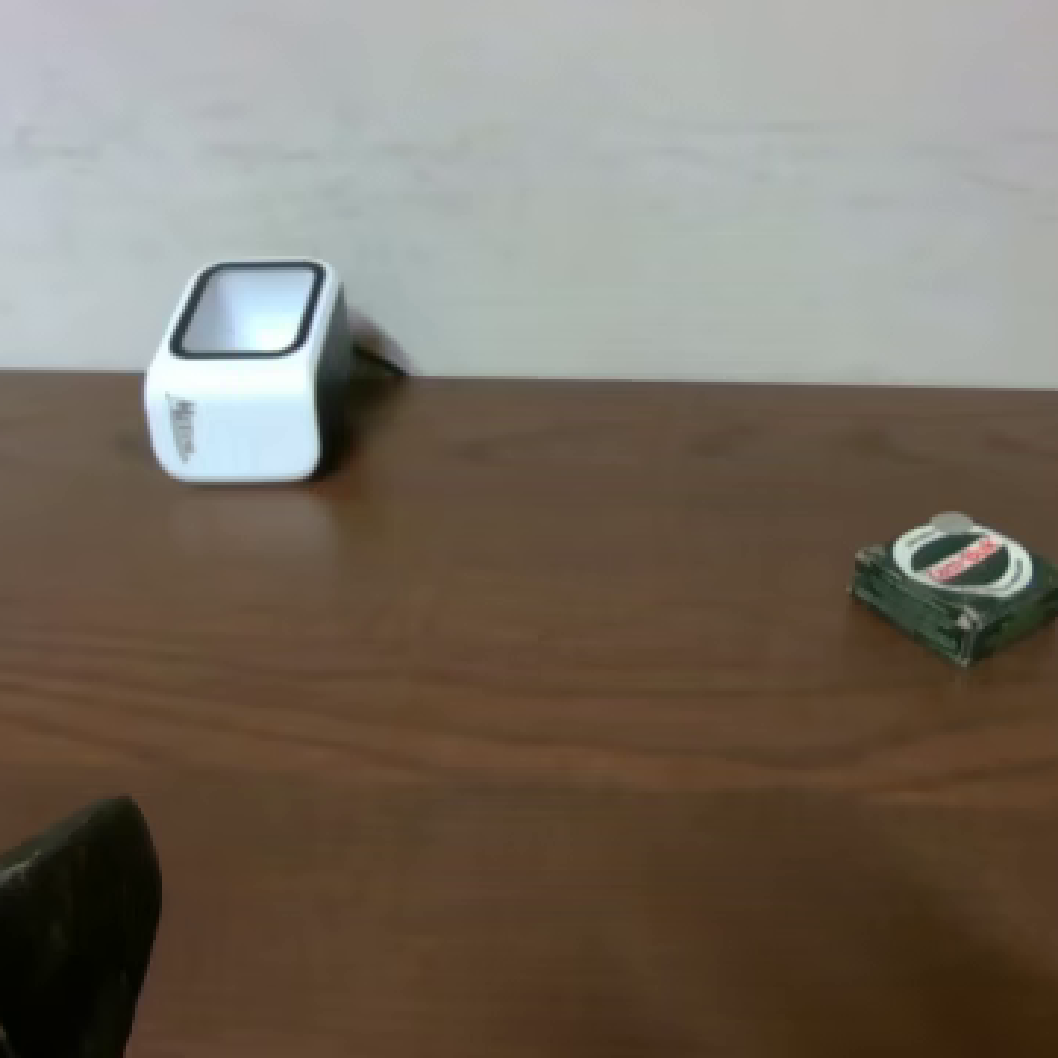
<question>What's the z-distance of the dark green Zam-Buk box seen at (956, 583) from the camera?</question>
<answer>I'd estimate 15.1 inches.</answer>
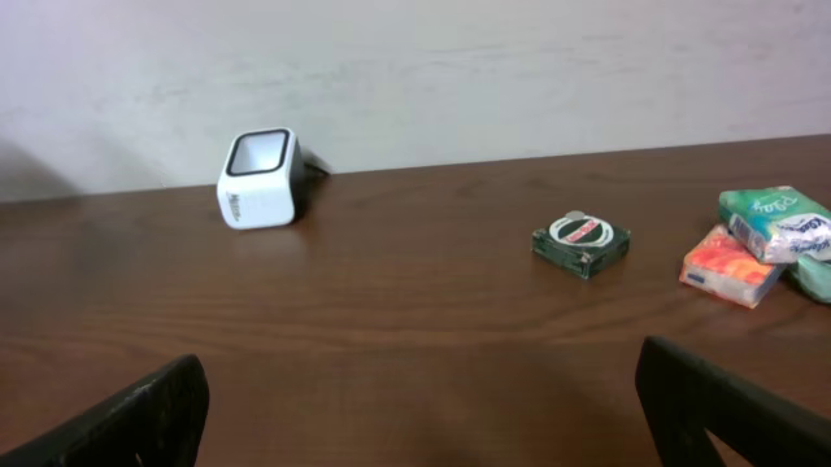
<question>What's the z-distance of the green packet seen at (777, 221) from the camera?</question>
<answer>I'd estimate 12.4 inches.</answer>
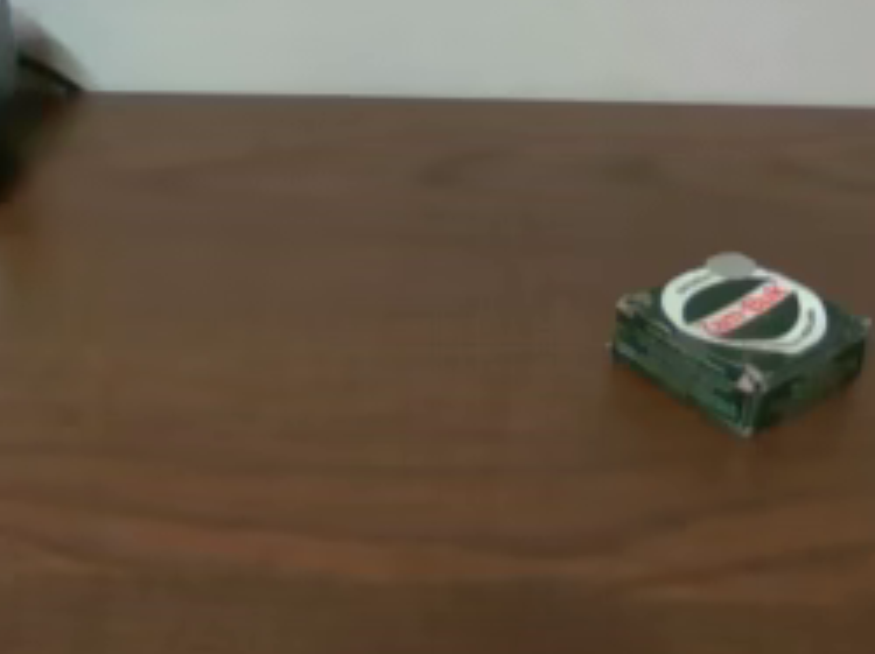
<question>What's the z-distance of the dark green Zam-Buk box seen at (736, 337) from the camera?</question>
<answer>I'd estimate 15.1 inches.</answer>
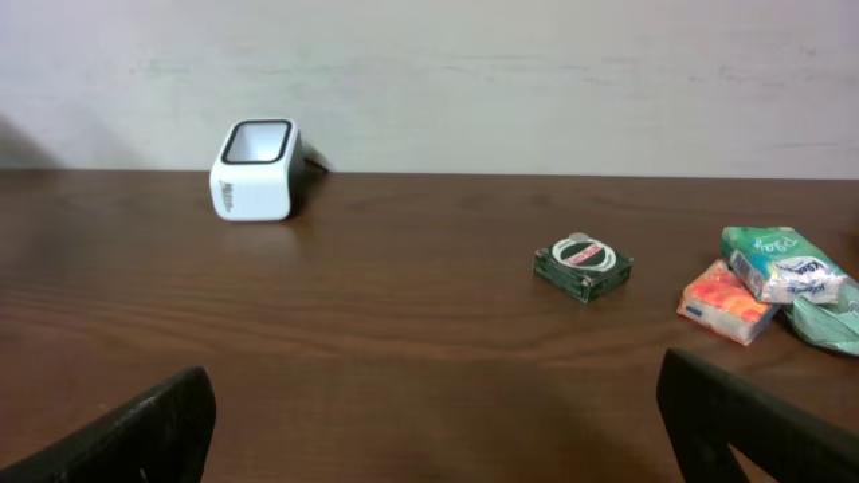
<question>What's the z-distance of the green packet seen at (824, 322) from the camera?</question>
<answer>I'd estimate 12.4 inches.</answer>
